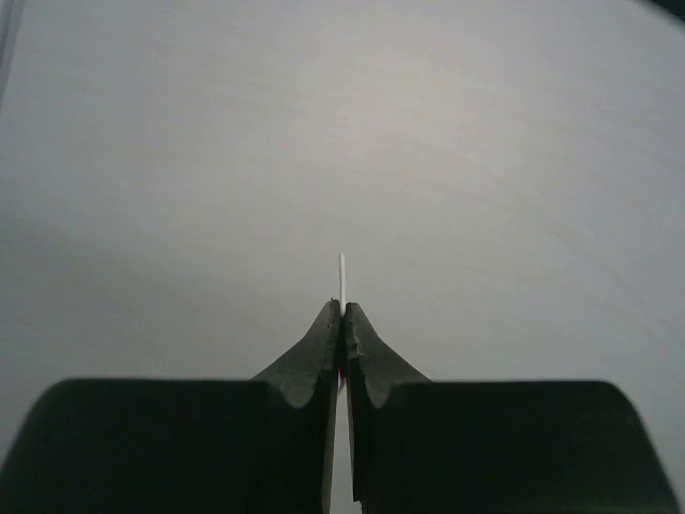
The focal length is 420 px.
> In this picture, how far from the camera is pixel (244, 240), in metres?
0.498 metres
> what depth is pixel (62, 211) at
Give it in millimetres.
482 millimetres
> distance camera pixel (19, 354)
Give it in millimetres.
528 millimetres
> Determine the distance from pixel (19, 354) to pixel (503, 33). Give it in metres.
0.698 metres
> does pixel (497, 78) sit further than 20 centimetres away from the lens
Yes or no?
Yes
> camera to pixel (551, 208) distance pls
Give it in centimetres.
51.2 centimetres
